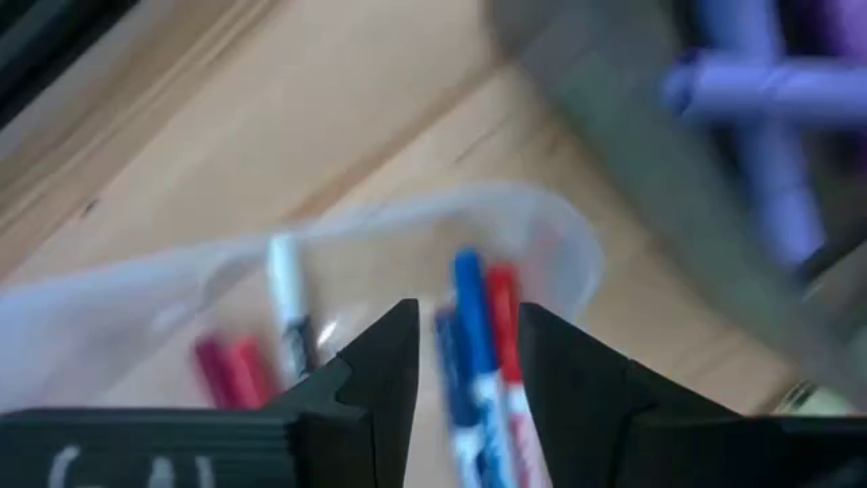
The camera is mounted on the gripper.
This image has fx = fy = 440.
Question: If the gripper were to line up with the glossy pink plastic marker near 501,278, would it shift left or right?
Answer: right

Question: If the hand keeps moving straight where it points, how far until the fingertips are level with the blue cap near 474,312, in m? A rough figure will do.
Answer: 0.04 metres

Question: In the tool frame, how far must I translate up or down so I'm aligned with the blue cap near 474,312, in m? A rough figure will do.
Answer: down by 0.02 metres

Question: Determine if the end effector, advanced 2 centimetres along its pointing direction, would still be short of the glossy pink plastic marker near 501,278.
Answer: yes

